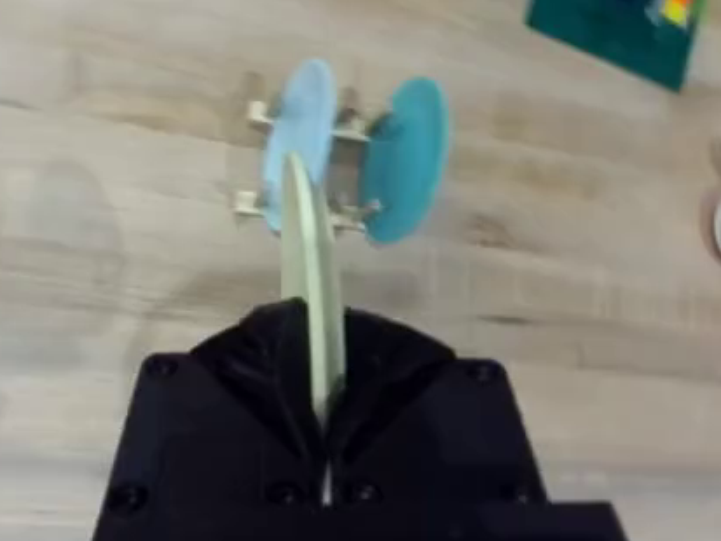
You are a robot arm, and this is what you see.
> Does the surface at column 674, row 107 lie farther from the camera than the blue plate at pixel column 295, row 135?
(A) Yes
(B) No
(A)
> Does the surface at column 543, row 318 lie farther from the camera than the surface at column 7, row 463?
(A) No
(B) Yes
(B)
> Does the surface at column 636, row 325 lie farther from the camera than the surface at column 41, row 126?
(A) Yes
(B) No
(A)
> Does the surface at column 48, row 47 lie farther from the camera than the surface at column 559, row 49?
(A) No
(B) Yes
(A)
